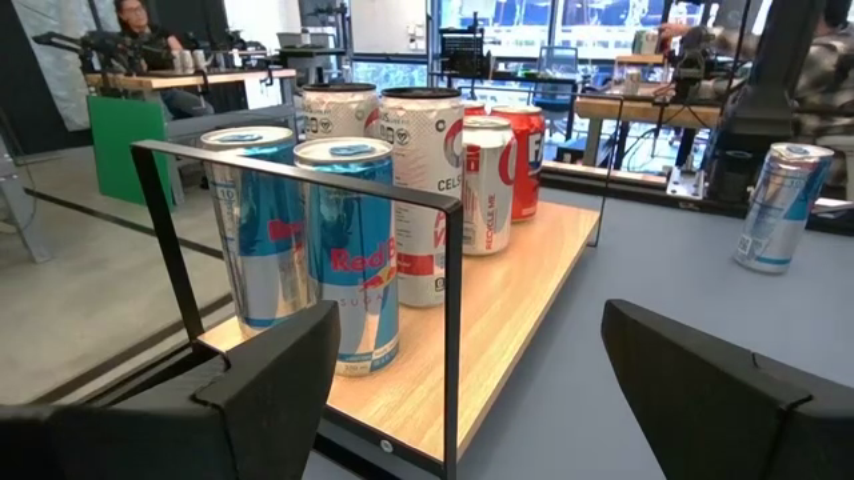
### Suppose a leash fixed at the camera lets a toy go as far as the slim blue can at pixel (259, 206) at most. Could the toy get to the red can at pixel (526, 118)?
No

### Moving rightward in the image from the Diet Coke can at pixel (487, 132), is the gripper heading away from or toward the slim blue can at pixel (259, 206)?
Away from

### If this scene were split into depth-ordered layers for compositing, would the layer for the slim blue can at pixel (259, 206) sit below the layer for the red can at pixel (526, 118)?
No

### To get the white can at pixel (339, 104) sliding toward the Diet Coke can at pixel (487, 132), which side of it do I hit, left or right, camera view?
Left

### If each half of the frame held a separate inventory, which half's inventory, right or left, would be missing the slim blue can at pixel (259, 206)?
Right

